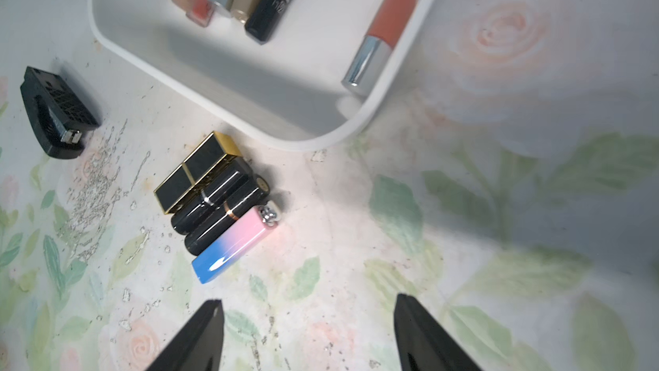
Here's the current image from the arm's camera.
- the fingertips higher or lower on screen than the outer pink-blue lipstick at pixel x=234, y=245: lower
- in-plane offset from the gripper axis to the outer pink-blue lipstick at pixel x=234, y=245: left by 5 cm / down by 6 cm
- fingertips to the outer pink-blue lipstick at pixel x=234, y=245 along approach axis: 9 cm
